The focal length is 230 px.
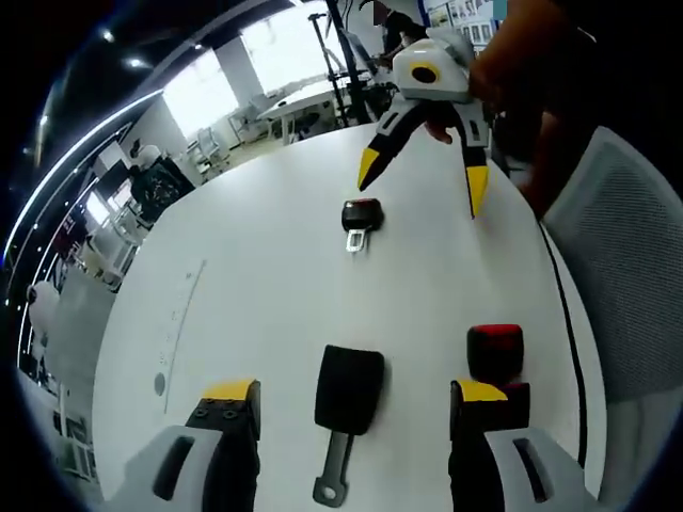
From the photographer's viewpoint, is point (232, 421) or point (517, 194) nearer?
point (232, 421)

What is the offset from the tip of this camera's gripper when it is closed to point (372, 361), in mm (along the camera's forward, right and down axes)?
(55, 13, 13)

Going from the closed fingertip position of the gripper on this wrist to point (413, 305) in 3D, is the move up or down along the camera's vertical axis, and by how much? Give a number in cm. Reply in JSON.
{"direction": "up", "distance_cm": 2.5}

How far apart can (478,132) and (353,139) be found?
398mm

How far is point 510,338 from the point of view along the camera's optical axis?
0.476 feet

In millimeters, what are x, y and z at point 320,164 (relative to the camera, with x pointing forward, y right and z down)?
(444, -67, -231)

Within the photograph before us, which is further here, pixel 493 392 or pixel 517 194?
pixel 517 194

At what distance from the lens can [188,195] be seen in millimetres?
661

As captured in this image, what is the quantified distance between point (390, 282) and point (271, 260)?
17.2 cm

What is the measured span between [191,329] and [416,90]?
1.416ft

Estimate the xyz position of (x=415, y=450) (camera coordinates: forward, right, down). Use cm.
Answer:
(14.0, 5.3, 15.0)

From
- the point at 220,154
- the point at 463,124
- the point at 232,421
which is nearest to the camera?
the point at 232,421

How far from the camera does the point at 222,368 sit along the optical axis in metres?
0.228

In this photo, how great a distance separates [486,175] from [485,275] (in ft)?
0.345

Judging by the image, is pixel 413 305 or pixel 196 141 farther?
pixel 196 141

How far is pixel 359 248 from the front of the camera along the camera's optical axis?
0.906ft

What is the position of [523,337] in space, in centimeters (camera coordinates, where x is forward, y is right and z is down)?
(16.6, 16.6, 6.3)

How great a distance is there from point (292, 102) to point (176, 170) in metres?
1.831

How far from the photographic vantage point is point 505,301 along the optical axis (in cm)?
19.1

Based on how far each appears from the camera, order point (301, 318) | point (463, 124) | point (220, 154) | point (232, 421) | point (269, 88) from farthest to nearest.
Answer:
point (220, 154), point (269, 88), point (301, 318), point (463, 124), point (232, 421)

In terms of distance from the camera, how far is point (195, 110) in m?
2.871

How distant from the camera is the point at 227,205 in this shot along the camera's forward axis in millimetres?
465

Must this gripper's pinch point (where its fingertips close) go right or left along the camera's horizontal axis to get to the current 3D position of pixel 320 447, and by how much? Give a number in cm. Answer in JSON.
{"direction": "left", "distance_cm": 3.2}

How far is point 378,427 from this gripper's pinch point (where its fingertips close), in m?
0.090

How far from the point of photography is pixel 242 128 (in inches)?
131.58

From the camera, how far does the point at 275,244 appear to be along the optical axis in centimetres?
32.5

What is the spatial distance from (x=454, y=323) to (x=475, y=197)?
12.0 cm
